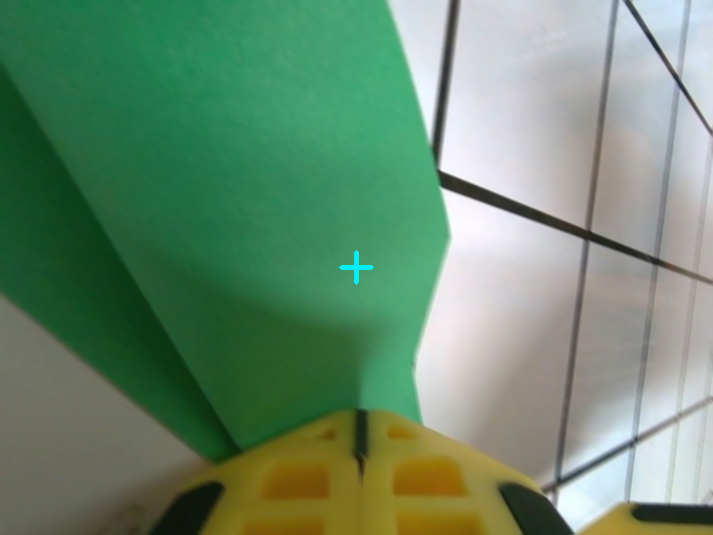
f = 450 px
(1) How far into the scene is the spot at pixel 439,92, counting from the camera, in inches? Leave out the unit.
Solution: 4.3
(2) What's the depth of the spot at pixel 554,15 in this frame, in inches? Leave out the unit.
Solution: 5.7
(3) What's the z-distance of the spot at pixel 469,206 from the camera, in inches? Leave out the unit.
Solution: 4.7
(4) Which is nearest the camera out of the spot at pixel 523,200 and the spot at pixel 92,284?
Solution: spot at pixel 92,284
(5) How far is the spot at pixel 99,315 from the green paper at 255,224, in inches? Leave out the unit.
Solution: 1.0
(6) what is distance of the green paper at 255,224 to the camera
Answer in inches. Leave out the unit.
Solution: 2.6
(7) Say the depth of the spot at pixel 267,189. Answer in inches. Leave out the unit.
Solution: 2.6
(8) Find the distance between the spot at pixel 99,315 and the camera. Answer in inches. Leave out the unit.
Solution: 2.4
